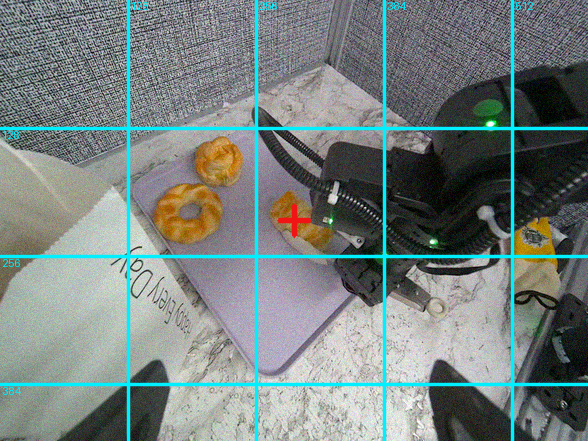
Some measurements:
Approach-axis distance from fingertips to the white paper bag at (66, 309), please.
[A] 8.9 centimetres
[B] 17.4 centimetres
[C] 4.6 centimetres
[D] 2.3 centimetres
C
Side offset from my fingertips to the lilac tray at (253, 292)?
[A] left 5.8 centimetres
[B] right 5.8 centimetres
A
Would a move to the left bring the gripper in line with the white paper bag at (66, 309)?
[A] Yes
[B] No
A
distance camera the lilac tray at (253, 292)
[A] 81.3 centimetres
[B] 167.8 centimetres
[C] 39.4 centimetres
C
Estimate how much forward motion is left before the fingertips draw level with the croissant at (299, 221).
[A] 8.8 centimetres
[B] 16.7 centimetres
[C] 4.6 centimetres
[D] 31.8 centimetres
D
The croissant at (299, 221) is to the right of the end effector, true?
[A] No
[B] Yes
B
